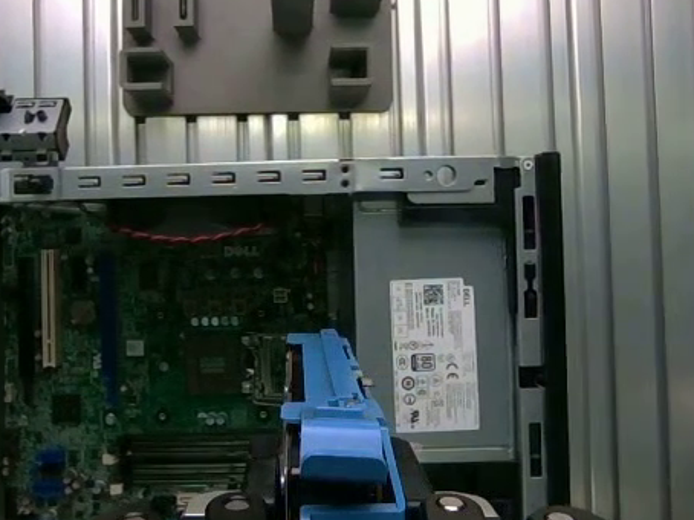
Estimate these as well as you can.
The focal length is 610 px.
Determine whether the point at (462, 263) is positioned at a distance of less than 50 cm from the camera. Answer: yes
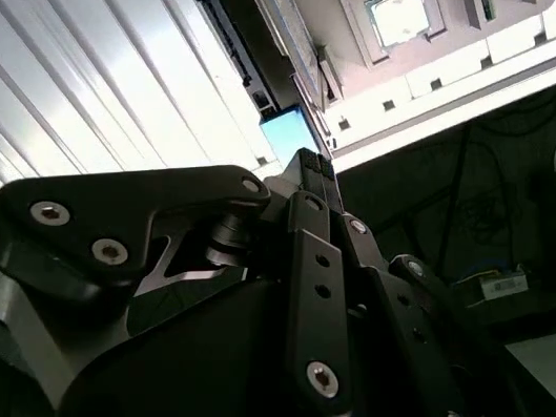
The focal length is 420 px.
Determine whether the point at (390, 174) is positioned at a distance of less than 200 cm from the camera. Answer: yes
